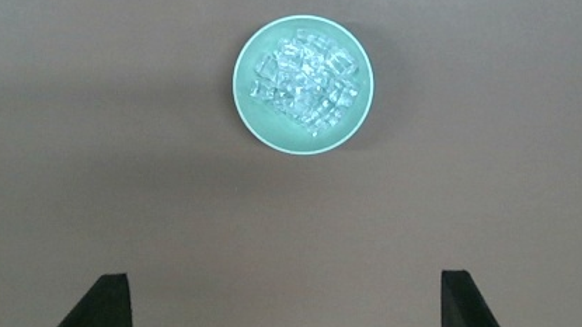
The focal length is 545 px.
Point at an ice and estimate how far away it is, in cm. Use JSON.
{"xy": [306, 79], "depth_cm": 54.4}
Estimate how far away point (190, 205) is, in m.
0.583
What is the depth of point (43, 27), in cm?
56.2
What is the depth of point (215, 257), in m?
0.590
